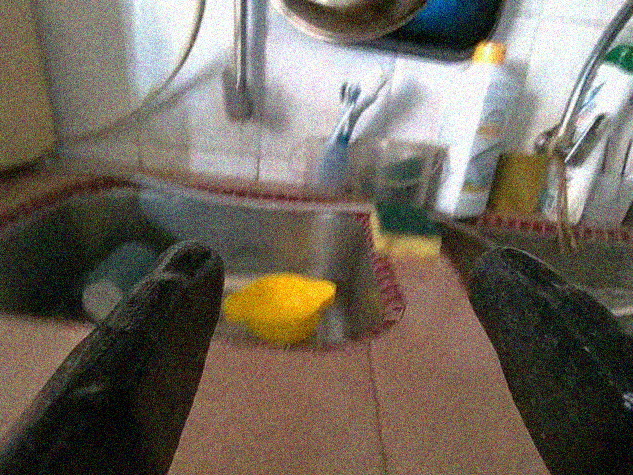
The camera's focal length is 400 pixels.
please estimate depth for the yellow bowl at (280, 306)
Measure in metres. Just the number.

0.520

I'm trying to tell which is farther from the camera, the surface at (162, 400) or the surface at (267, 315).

surface at (267, 315)

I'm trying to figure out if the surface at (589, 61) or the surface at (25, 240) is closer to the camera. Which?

surface at (25, 240)

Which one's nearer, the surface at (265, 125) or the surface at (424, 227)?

surface at (424, 227)

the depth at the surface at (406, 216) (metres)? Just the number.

0.468

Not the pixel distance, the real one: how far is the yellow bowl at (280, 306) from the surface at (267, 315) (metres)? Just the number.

0.032

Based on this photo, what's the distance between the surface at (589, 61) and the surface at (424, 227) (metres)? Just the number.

0.350

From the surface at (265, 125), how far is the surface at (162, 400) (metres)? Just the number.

0.582

